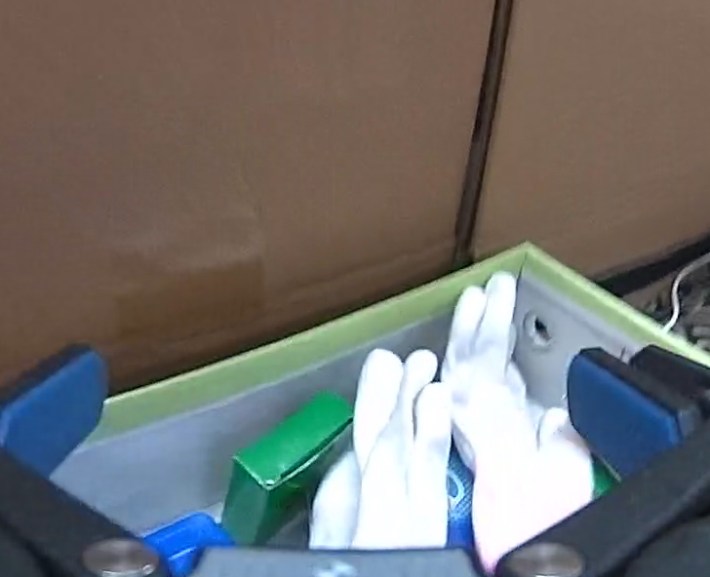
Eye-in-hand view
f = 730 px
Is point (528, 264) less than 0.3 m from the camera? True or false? False.
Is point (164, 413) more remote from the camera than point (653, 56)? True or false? False.
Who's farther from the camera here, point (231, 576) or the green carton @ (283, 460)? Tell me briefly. The green carton @ (283, 460), by depth.
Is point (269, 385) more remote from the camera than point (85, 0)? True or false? True.
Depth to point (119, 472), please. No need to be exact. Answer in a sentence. Its depth is about 0.28 m.
